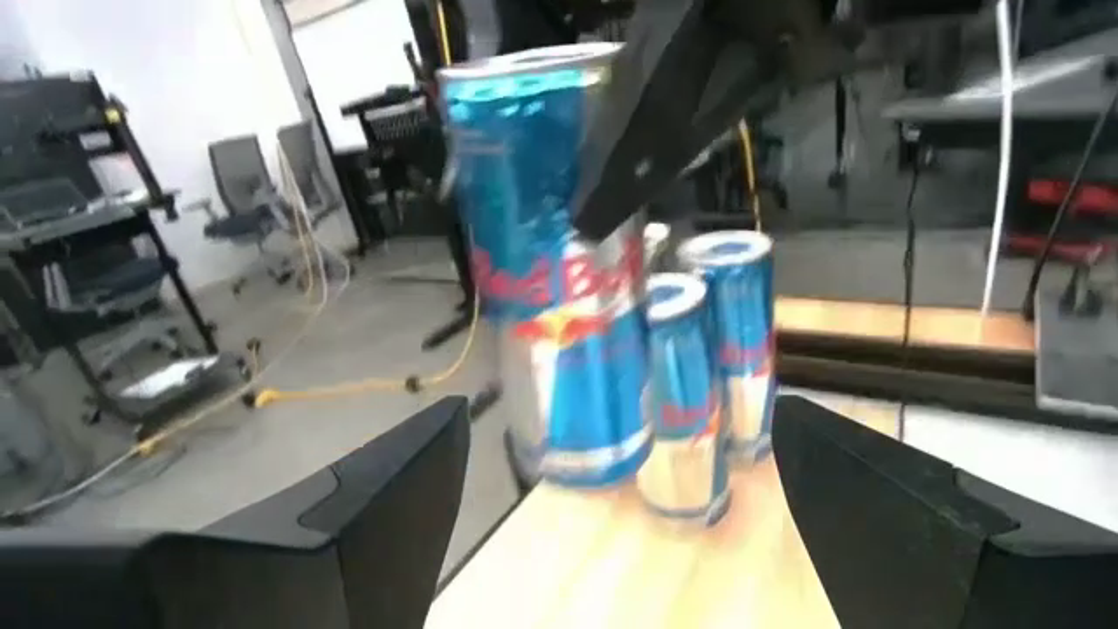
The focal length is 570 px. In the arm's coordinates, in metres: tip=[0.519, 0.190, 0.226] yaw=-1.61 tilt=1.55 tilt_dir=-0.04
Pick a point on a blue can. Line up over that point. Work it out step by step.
Blue can: at (685, 474)
Spot straight below the gripper: below the image
Offset right in the image ≈ 0.030 m
Offset up in the image ≈ 0.148 m
Image right, in the arm's axes = (cos(yaw), sin(yaw)) = (cos(-1.61), sin(-1.61)) = (-0.039, -0.999)
Image up, in the arm's axes = (-sin(yaw), cos(yaw)) = (0.999, -0.039)
Move = offset right × image right + offset up × image up = 0.030 × (-0.039, -0.999) + 0.148 × (0.999, -0.039) = (0.147, -0.036) m
Goal = tip + move = (0.519, 0.190) + (0.147, -0.036) = (0.666, 0.154) m
Length of the move = √(0.147² + (-0.036)²) = 0.151 m
Lined up to begin with (within 0.02 m)? 0.151 ≥ 0.02, so no
